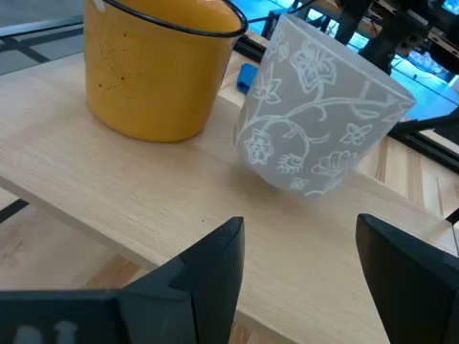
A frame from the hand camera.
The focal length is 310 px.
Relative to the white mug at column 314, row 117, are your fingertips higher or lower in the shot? Lower
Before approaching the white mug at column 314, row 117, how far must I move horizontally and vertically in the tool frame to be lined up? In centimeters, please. 1.4 to the right / 2.6 up
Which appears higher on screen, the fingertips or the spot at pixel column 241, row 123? The spot at pixel column 241, row 123
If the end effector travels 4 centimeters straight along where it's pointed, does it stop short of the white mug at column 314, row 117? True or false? True
